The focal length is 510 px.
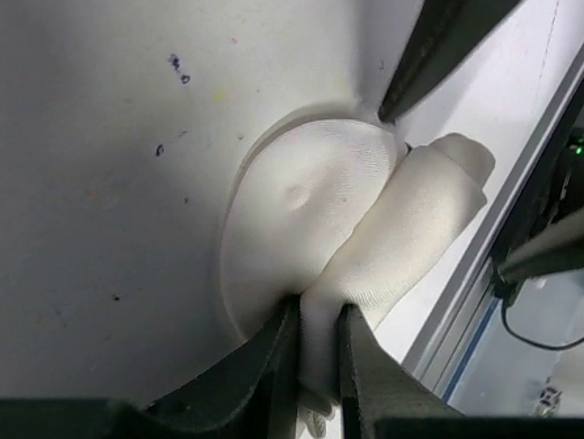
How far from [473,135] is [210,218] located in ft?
0.505

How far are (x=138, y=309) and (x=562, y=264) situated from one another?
98 mm

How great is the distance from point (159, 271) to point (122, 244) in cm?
1.2

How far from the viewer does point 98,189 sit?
0.097 metres

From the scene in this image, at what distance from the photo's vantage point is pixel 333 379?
0.129m

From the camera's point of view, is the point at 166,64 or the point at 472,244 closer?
the point at 166,64

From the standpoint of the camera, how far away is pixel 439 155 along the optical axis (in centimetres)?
14.0

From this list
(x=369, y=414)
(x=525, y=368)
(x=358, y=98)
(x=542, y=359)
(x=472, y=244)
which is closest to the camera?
(x=369, y=414)

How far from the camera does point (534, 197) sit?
30.8 cm

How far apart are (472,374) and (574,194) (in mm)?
138

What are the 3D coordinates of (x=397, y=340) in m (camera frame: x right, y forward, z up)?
(0.048, 0.226, -0.054)

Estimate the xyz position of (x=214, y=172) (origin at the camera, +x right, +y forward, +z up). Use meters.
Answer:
(-0.017, 0.117, 0.010)

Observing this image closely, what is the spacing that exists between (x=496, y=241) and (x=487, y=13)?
203 millimetres

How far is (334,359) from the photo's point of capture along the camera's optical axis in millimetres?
131

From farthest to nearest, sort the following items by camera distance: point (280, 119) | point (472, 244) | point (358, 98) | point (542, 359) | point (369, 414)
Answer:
1. point (542, 359)
2. point (472, 244)
3. point (358, 98)
4. point (280, 119)
5. point (369, 414)

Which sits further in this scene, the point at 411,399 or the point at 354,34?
the point at 354,34

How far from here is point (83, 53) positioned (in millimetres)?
89

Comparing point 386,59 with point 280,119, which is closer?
point 280,119

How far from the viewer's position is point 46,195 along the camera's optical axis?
0.090 metres

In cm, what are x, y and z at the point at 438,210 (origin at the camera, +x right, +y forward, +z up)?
(4.0, 13.8, 0.2)

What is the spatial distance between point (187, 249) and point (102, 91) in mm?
39

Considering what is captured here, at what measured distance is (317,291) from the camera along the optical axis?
0.137 meters

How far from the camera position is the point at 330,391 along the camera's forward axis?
0.421ft
